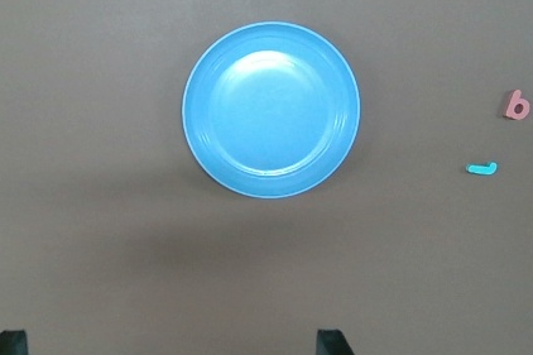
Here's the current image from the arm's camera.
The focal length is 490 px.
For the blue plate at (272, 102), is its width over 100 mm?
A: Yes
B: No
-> A
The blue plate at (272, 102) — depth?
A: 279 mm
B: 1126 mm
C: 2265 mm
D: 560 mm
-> D
